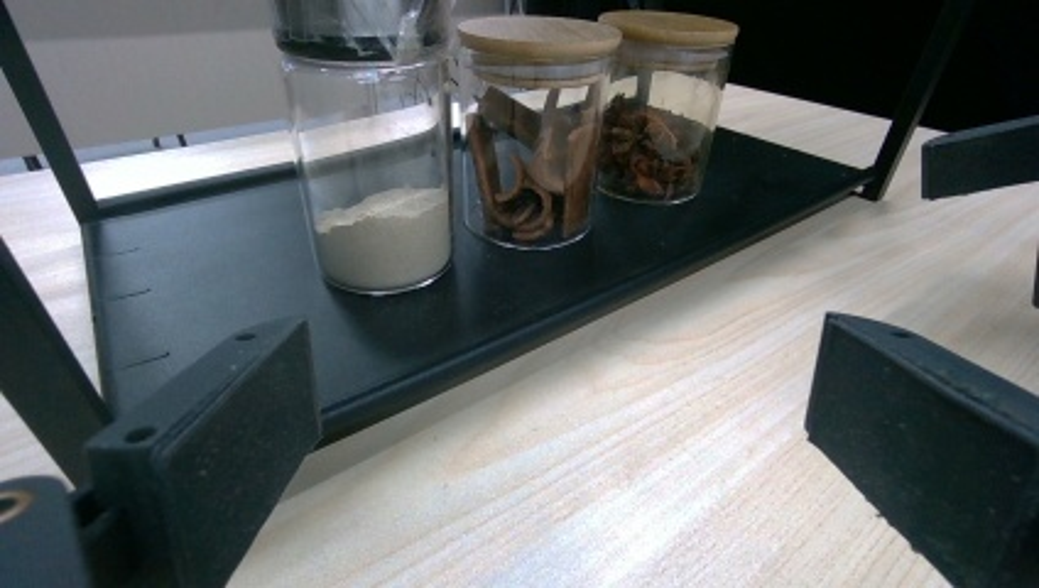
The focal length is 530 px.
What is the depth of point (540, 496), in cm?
14.8
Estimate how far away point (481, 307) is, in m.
0.207
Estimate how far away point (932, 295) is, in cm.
23.9
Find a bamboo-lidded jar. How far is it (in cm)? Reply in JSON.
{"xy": [535, 60], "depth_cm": 19.6}
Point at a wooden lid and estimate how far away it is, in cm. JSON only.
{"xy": [680, 30], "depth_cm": 24.4}
